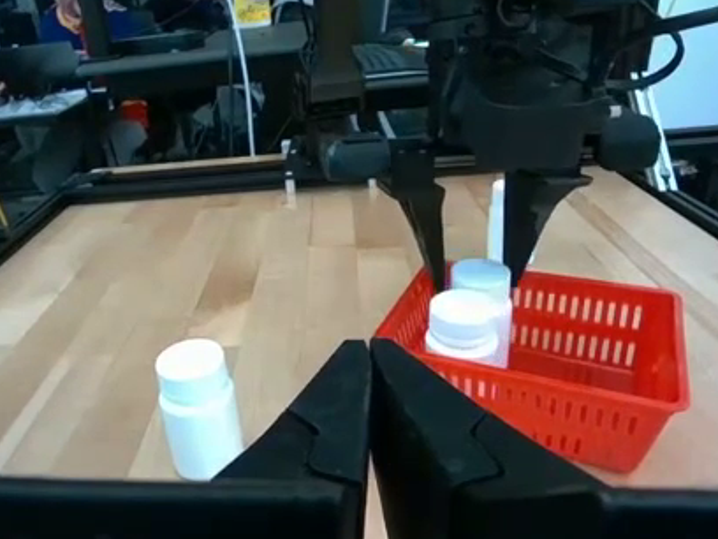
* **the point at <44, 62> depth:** 82.8 inches
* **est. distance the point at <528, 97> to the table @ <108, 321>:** 14.4 inches
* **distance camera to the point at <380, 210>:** 26.3 inches
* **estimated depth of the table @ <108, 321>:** 18.1 inches
